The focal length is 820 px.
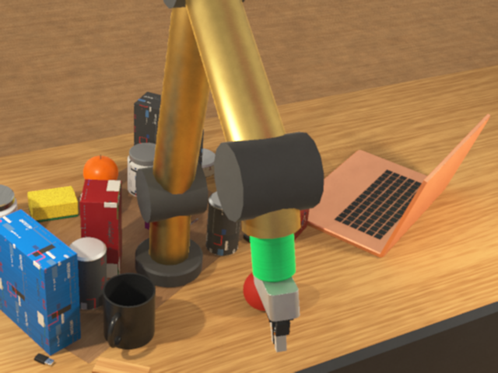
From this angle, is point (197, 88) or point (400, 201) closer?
point (197, 88)

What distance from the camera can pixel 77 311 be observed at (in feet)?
4.587

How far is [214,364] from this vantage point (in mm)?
1414

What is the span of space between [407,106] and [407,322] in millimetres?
883

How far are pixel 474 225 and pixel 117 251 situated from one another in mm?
796

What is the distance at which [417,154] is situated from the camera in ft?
6.768

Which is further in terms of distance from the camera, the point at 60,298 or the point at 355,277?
the point at 355,277

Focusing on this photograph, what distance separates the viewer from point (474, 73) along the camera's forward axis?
8.174 feet

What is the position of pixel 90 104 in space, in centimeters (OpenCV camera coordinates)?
(-65.0, -33.7, 338.2)

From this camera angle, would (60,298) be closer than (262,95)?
No

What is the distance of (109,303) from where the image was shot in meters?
1.381

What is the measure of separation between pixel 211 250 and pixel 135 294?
0.235 m

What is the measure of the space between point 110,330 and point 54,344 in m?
0.110

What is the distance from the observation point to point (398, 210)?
5.985ft

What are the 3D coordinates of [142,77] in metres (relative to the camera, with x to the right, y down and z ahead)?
(-0.467, -0.481, 3.624)

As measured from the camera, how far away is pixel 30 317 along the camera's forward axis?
1.397m

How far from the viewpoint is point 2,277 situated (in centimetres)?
142.0
